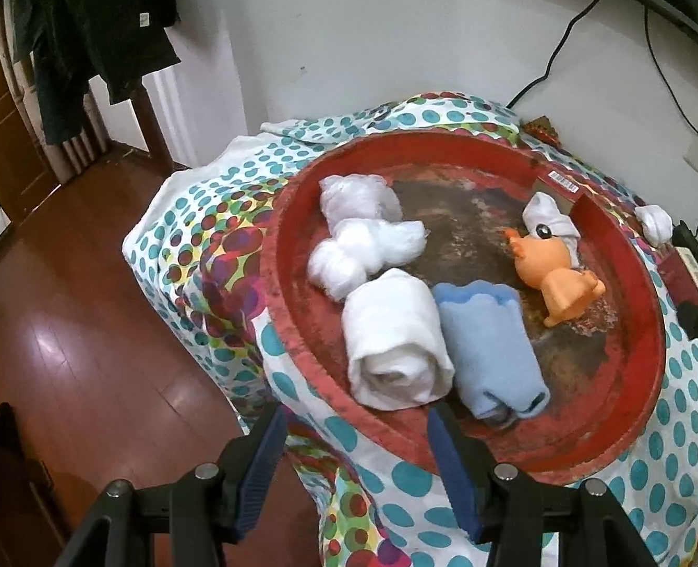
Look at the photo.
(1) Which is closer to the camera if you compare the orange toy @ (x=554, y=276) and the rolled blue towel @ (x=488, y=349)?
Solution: the rolled blue towel
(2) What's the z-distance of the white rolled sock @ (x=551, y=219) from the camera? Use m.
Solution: approx. 0.22 meters
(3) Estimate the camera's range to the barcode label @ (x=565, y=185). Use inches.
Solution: approx. 10 inches
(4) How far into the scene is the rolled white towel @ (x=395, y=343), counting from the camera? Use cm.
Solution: approx. 13 centimeters
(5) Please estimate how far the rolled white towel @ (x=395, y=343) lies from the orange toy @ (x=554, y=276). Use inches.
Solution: approx. 5 inches
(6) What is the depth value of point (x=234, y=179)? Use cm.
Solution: approx. 51 centimeters
